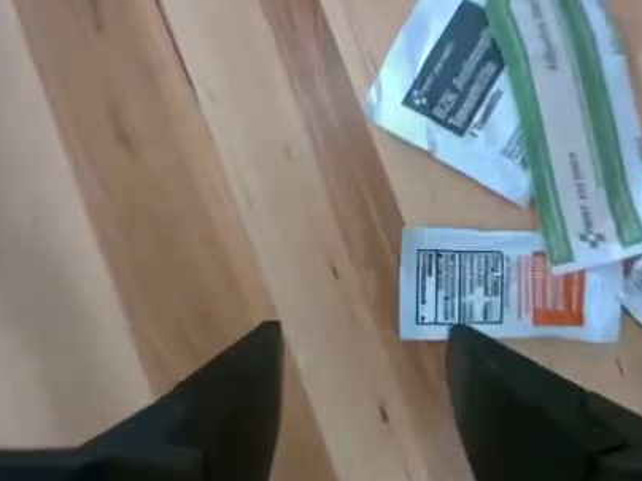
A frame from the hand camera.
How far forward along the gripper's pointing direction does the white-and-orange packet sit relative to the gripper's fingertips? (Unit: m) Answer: Approx. 0.045 m.
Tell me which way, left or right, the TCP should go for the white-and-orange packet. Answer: Right for the white-and-orange packet.
